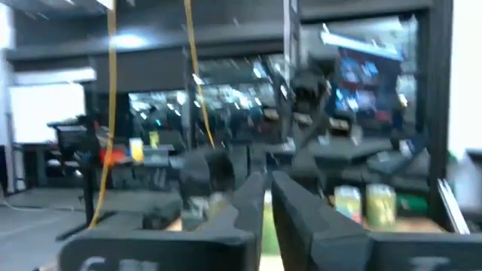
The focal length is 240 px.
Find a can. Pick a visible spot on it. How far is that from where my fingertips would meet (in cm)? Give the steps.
Where the fingertips would meet: pixel (265, 180), depth ~ 11.0 cm
Can: pixel (380, 193), depth ~ 62.7 cm
Forward = object depth - fingertip depth = 62.7 - 11.0 = 51.7 cm
Right of the fingertips ~ 34.6 cm
Down from the fingertips ~ 12.4 cm
Distance = sqrt(forward**2 + right**2 + down**2) = sqrt(51.7**2 + 34.6**2 + 12.4**2) = 63.4 cm
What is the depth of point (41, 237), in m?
2.503
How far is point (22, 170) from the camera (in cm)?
369.5
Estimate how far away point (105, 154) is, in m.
2.325
